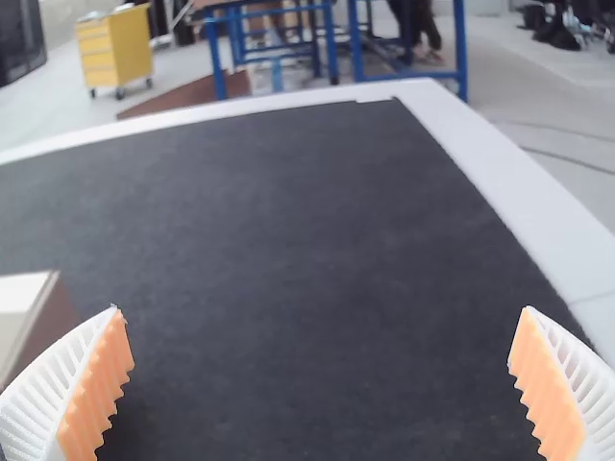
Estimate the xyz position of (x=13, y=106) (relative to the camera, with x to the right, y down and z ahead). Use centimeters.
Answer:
(-344.1, -155.8, 491.8)

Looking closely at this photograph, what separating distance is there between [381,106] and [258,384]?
2.182 ft

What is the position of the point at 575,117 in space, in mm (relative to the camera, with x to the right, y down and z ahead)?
(1796, -860, 3148)

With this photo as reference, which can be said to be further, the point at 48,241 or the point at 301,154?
the point at 301,154

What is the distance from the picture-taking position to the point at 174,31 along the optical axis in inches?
225.07

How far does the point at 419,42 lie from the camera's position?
167.06 inches

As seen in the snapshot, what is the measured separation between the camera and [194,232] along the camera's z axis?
1.850 ft

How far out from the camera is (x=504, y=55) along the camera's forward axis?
474.9 cm

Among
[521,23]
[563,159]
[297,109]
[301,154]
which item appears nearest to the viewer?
[301,154]

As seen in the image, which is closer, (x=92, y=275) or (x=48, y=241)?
(x=92, y=275)

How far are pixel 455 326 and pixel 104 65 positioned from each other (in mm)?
4288

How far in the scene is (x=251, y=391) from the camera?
1.167ft

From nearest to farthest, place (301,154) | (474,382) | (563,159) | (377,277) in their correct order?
(474,382), (377,277), (301,154), (563,159)

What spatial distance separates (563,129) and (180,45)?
4.627 m

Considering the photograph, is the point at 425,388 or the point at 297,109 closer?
the point at 425,388

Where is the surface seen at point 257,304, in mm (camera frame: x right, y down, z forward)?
(-49, 53, 444)

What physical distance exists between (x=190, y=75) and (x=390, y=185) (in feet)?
13.984

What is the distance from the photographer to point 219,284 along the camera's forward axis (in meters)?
0.474

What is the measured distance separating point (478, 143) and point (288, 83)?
327.6 cm

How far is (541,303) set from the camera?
40.2 centimetres

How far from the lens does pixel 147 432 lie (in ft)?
1.069

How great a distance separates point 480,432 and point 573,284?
0.209 meters

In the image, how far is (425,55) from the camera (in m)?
4.270
